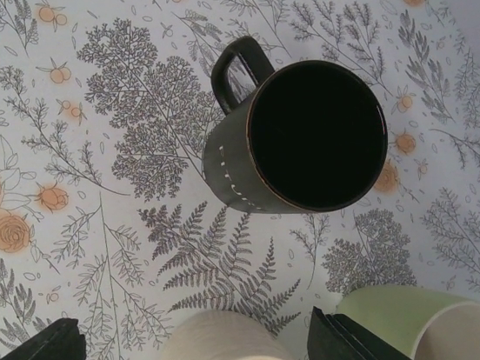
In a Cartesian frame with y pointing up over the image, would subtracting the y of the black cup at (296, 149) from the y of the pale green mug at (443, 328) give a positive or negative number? negative
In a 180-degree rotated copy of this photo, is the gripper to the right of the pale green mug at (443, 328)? yes
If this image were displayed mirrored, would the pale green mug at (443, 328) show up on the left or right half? left
